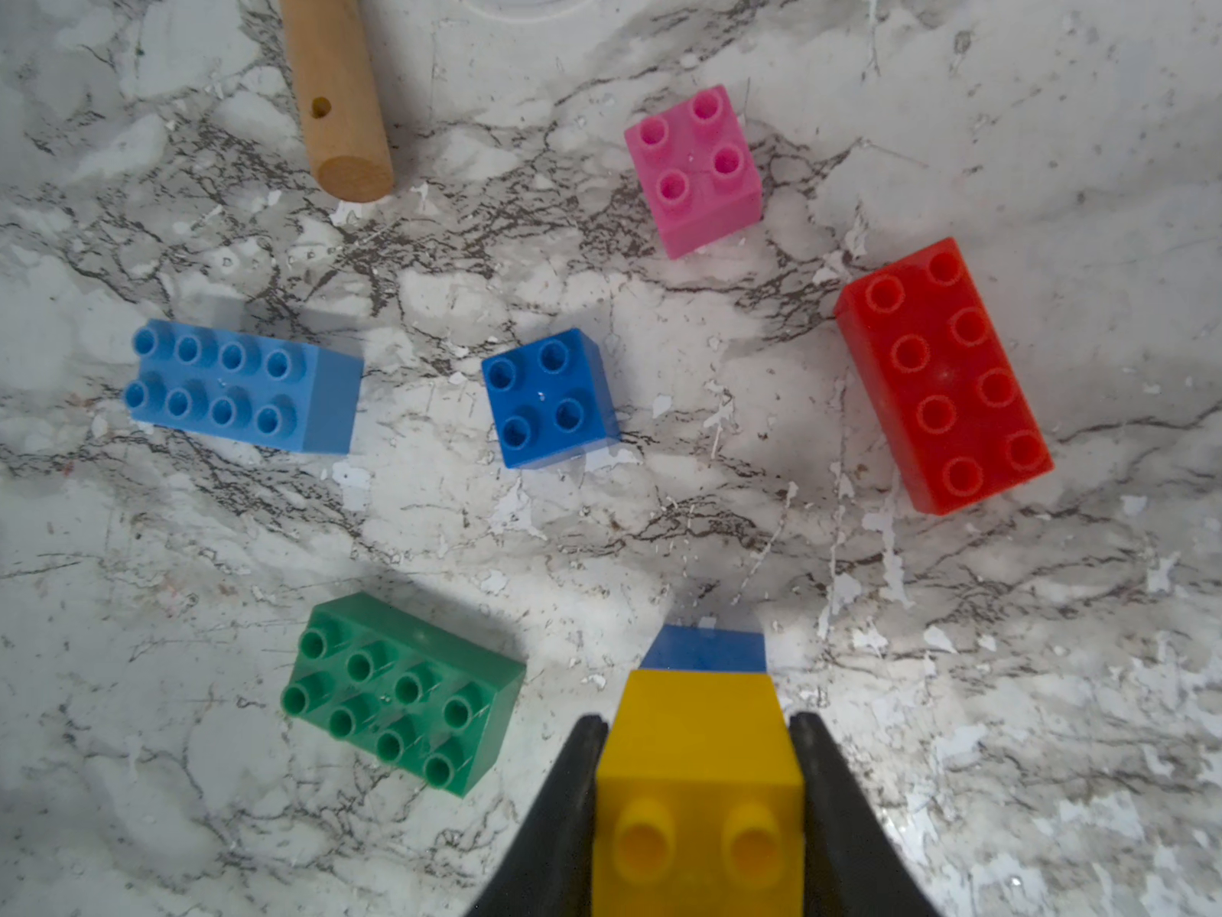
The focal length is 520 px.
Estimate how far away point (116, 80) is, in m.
0.20
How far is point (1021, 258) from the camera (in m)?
0.15
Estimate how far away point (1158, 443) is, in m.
0.15
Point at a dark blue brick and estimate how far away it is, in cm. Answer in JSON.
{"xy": [545, 380], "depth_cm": 15.0}
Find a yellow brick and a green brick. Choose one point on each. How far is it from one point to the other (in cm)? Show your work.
Yellow brick: at (698, 827), depth ≈ 7.5 cm
Green brick: at (402, 690), depth ≈ 14.9 cm
Offset across the image ≈ 8.5 cm
Depth offset = 14.9 − 7.5 = 7.4 cm
Distance = √(offset across the image² + depth offset²) = √(8.5² + 7.4²) = 11.3 cm
